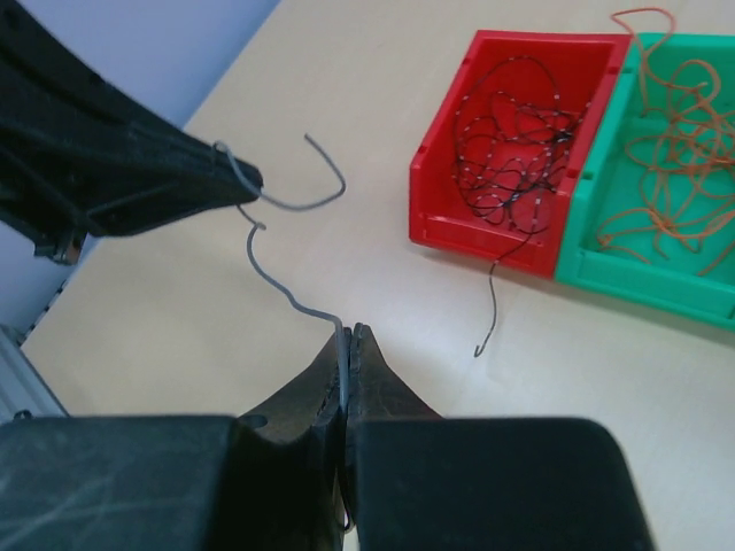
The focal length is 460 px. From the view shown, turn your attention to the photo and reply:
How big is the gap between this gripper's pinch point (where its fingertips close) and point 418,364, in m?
0.23

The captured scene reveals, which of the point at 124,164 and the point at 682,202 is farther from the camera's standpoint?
the point at 682,202

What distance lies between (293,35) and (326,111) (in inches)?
6.62

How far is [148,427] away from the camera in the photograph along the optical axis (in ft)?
0.11

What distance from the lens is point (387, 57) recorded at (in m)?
0.52

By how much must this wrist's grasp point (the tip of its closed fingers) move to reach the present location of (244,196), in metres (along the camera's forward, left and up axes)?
(0.086, 0.060, 0.062)

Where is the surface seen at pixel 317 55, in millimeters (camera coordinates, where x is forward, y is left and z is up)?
(570, 66, 282)

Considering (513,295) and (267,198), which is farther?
(267,198)

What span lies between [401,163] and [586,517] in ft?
1.46

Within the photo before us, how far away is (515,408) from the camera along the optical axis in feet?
1.07

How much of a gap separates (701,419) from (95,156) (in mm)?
366

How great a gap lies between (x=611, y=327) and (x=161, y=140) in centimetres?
31.0

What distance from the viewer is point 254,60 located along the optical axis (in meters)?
0.62

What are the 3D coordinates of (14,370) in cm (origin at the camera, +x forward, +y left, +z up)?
(55.0, 43.5, -11.2)

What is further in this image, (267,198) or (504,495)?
(267,198)

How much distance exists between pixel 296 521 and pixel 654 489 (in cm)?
30.9

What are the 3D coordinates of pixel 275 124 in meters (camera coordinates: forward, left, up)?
(0.549, 0.115, 0.187)

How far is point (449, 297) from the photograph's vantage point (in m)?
0.38

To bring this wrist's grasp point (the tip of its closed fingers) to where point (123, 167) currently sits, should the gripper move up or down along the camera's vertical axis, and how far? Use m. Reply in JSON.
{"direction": "up", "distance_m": 0.068}

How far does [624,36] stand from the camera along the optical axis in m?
0.32

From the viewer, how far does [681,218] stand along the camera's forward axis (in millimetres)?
332

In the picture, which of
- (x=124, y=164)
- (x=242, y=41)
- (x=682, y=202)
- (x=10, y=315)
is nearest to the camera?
(x=124, y=164)

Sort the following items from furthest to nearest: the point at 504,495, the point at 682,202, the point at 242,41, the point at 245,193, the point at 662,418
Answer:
the point at 242,41 > the point at 682,202 > the point at 662,418 > the point at 245,193 > the point at 504,495

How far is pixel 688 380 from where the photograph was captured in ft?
0.96

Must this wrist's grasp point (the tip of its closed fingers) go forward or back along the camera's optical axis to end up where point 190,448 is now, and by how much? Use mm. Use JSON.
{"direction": "back", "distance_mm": 116}

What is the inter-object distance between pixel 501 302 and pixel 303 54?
0.42 meters

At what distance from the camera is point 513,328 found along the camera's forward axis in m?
0.35
